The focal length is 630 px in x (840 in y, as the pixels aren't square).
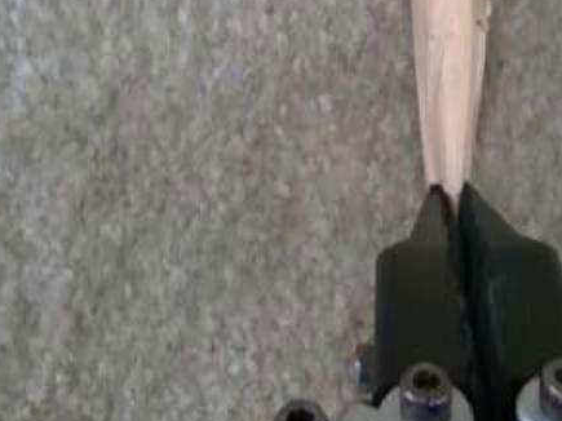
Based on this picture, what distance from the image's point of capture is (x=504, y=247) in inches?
4.36

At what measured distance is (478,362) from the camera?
10.4 centimetres

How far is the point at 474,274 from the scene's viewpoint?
0.11m

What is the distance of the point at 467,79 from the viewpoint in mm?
126

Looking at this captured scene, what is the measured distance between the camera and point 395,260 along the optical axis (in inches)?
4.50

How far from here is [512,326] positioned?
98 mm

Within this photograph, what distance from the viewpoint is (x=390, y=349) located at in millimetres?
99

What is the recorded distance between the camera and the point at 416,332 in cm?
10.1

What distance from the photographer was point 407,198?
136 millimetres
